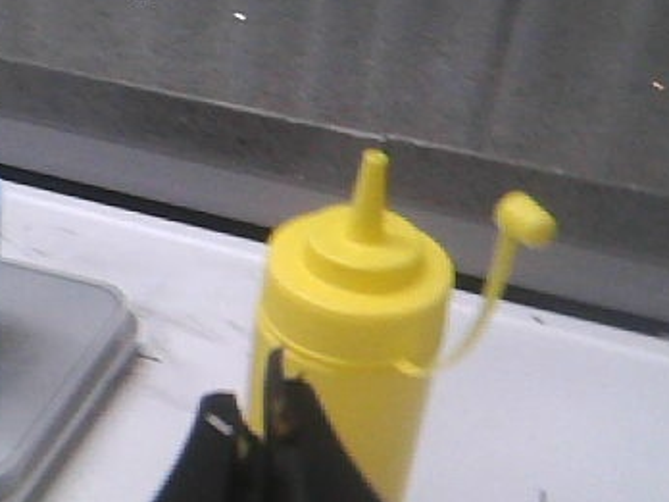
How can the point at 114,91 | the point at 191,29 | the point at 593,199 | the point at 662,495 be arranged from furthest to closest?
the point at 191,29, the point at 114,91, the point at 593,199, the point at 662,495

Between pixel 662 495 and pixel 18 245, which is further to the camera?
pixel 18 245

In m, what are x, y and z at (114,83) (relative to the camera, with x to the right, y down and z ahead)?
(-0.134, -0.102, 0.563)

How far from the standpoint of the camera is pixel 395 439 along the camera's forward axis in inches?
12.60

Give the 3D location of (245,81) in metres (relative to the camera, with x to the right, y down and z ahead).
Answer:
(-0.055, -0.105, 0.582)

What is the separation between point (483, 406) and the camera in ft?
1.640

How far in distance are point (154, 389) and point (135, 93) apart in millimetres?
190

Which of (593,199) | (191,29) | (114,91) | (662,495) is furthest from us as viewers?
(191,29)

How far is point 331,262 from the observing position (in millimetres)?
289

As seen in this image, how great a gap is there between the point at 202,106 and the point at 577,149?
216 millimetres

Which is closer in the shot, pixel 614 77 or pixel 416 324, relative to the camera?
pixel 416 324

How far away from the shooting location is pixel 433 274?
0.988 feet

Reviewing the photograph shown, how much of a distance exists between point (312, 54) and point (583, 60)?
0.191 meters

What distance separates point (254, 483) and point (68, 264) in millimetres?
490

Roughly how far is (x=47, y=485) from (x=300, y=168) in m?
0.238

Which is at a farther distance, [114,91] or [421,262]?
[114,91]

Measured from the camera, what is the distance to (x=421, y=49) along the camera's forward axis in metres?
0.663

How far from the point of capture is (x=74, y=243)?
1.892ft

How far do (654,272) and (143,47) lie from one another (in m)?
0.343

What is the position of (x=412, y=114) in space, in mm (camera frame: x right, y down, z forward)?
(46, -81, 567)

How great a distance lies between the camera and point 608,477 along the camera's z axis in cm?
46.9

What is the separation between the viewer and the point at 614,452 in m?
0.485

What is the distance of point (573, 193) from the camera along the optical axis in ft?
1.728
